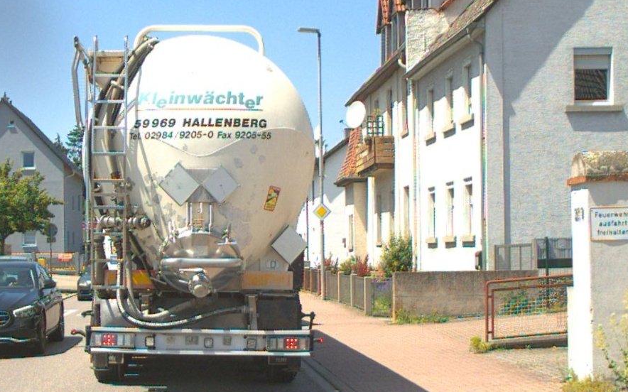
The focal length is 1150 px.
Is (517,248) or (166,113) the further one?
(517,248)

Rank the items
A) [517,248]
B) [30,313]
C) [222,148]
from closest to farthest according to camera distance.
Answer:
[222,148] → [30,313] → [517,248]

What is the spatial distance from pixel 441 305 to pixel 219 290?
1314 cm

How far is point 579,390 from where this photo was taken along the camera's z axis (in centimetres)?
1229

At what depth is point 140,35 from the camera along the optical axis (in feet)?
40.0

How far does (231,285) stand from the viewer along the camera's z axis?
11.9 metres

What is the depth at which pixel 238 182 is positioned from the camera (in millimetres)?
11452

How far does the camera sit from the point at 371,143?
41069 mm

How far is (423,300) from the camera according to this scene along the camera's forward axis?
80.1 feet

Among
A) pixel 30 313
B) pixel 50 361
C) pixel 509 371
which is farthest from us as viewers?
pixel 30 313

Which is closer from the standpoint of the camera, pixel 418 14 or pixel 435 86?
pixel 435 86

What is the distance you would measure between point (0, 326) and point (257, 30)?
792 cm

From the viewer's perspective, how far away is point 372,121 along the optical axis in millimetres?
42543

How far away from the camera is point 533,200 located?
28.5m

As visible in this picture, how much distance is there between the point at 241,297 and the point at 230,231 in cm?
303

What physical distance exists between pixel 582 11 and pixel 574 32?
1.68 feet

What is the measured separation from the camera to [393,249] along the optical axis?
37.2 m

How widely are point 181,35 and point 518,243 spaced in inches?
703

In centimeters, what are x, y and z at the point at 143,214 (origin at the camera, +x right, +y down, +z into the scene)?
(-173, 18, 1156)

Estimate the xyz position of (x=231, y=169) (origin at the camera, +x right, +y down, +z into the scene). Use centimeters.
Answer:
(-83, -25, 1153)

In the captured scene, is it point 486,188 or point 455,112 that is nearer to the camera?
point 486,188

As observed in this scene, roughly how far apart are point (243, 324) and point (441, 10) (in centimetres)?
2645

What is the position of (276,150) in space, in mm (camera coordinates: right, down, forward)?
(-382, -435, 11755)
